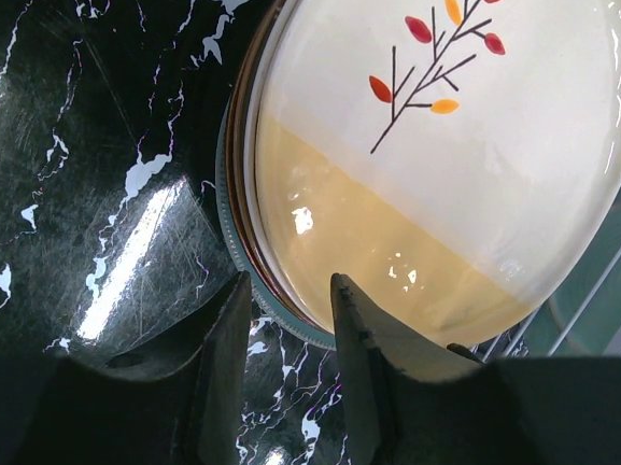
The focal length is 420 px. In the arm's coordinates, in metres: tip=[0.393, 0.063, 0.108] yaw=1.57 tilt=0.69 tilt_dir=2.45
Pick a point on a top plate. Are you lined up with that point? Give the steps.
Top plate: at (445, 116)
Spot straight below the gripper: (267, 255)
Error right in the image ≈ 0.082 m
Error up in the image ≈ 0.053 m
Image right, in the arm's axes = (cos(yaw), sin(yaw)) = (cos(1.57), sin(1.57)) = (0.001, 1.000)
Image up, in the arm's axes = (-sin(yaw), cos(yaw)) = (-1.000, 0.001)
Move = error right × image right + error up × image up = 0.082 × (0.001, 1.000) + 0.053 × (-1.000, 0.001) = (-0.053, 0.082) m
Goal = tip + move = (0.393, 0.063) + (-0.053, 0.082) = (0.340, 0.145) m
Distance to move = √((-0.053)² + 0.082²) = 0.098 m
Lined up (within 0.02 m)? 0.098 ≥ 0.02, so no
